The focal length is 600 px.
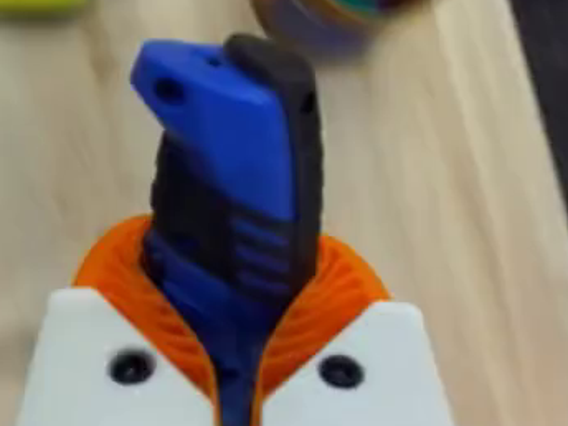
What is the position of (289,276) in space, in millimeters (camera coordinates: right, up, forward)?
(1, -17, 158)

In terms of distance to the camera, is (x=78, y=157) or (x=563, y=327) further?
(x=563, y=327)

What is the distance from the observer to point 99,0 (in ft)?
1.467

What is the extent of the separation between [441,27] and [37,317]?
428mm

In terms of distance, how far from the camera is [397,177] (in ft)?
1.732

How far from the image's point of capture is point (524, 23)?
1794 mm

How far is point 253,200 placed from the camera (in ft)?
0.500

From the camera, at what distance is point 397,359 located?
0.415ft

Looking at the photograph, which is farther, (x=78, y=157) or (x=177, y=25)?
(x=177, y=25)

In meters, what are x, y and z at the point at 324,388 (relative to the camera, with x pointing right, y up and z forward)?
(0.007, -0.034, 0.118)

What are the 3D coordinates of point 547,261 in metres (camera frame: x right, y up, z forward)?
(0.236, -0.044, 0.578)

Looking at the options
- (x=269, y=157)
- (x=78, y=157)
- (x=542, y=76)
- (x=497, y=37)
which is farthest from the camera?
(x=542, y=76)

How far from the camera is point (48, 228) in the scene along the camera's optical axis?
411 millimetres

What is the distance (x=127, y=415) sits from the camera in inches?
4.23

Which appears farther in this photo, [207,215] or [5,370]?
[5,370]

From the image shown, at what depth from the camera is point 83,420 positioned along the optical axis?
0.106m

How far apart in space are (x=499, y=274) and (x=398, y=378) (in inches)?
18.32

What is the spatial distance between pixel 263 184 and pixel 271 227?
0.012 metres

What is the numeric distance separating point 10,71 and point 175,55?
1.042 ft

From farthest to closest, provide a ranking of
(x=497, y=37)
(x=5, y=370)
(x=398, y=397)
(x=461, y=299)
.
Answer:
(x=497, y=37) → (x=461, y=299) → (x=5, y=370) → (x=398, y=397)

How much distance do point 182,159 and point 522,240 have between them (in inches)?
18.94

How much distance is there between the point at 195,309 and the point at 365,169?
369 millimetres

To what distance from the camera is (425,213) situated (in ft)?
1.751
